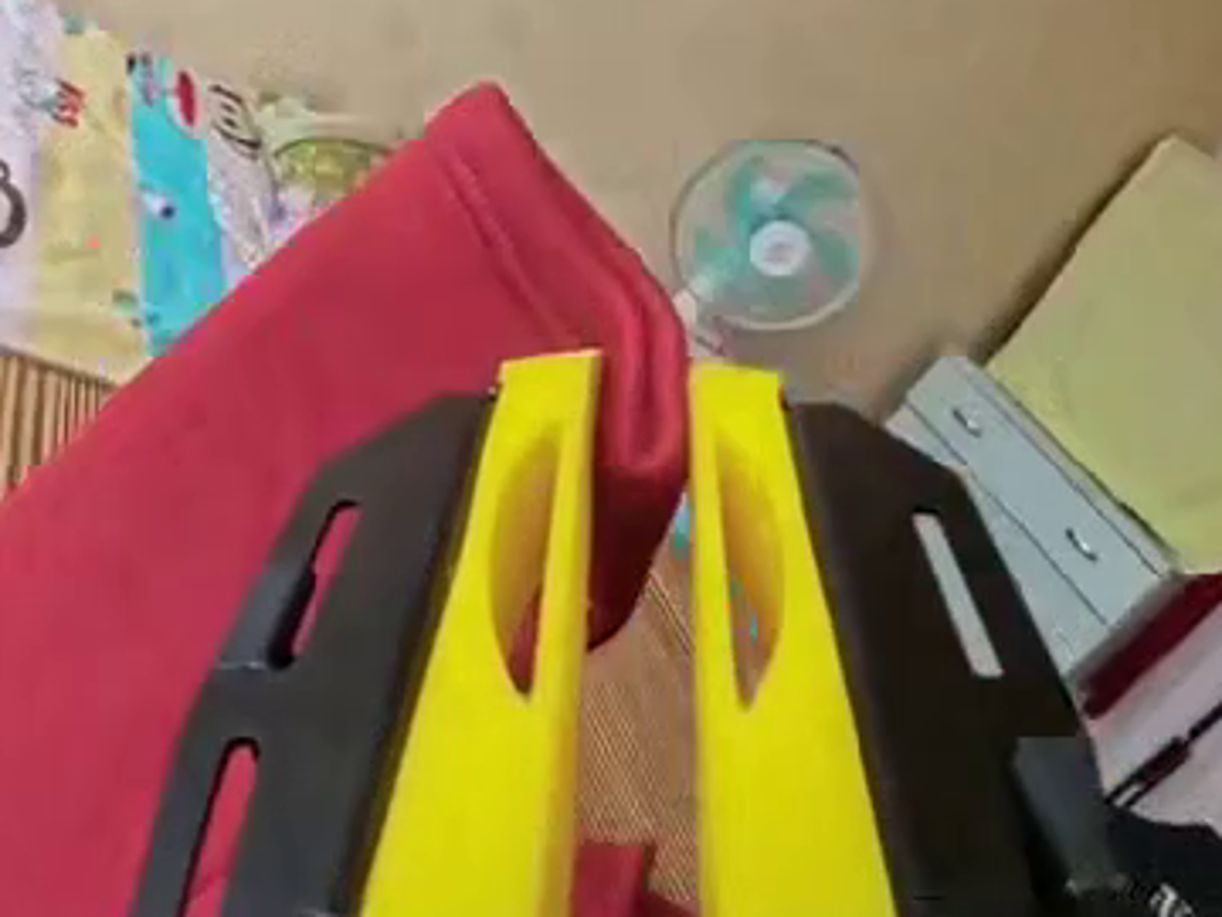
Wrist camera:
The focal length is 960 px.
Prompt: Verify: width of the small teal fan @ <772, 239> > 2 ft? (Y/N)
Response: N

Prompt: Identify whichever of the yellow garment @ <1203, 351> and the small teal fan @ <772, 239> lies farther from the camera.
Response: yellow garment

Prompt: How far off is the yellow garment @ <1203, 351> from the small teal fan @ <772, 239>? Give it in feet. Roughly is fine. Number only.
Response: 5

